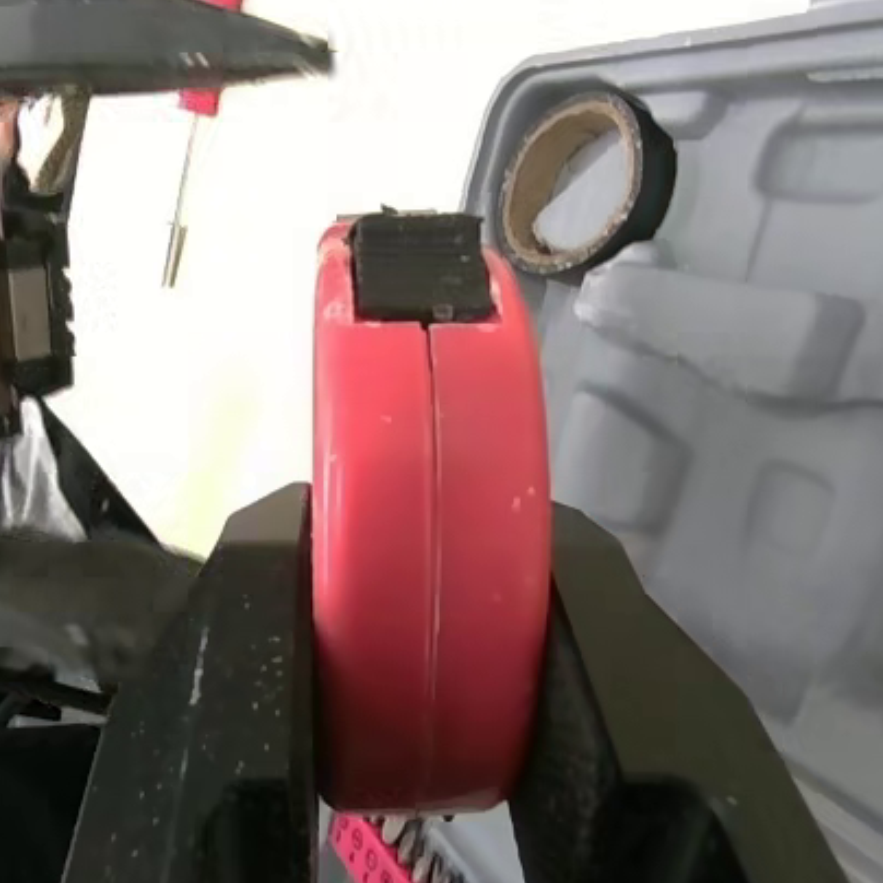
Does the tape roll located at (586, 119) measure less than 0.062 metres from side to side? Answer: yes
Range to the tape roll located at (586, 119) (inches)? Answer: roughly 7.4 inches
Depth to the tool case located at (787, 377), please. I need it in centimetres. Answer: roughly 14.2 centimetres
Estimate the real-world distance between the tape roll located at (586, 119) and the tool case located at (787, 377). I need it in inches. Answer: roughly 3.1 inches
